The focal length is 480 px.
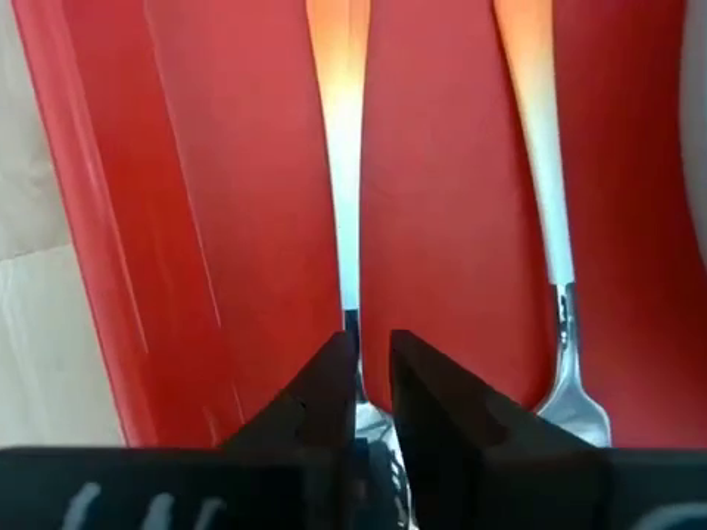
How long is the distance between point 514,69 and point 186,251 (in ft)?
0.283

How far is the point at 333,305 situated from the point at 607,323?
0.066 meters

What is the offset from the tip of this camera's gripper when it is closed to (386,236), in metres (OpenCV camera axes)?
(0.004, -0.026, 0.004)

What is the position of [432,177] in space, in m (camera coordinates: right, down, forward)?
(0.018, -0.020, 0.114)

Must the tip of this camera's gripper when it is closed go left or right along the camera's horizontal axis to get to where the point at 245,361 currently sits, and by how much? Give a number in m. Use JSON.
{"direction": "left", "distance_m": 0.031}

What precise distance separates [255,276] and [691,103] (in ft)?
0.322

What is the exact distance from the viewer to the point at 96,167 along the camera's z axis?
91 mm

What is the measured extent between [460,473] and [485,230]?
65 millimetres

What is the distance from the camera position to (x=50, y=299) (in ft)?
0.378

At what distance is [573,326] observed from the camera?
0.379 feet

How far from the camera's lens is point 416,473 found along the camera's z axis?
85mm

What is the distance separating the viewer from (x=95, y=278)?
0.092m

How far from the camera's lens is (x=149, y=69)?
0.107 m

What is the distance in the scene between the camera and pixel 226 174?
4.51 inches

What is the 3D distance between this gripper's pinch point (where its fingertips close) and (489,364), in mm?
31

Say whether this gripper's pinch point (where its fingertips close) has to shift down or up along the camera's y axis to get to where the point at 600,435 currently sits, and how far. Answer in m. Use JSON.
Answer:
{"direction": "down", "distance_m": 0.022}

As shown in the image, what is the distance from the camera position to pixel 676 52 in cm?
11.5

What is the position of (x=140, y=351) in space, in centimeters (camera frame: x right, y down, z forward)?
(-4.3, 1.8, 9.4)

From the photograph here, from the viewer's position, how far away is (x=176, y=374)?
10.1 centimetres

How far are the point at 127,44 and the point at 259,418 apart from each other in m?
0.087

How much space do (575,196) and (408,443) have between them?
6.9 centimetres

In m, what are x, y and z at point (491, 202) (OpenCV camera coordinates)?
(0.032, -0.015, 0.115)
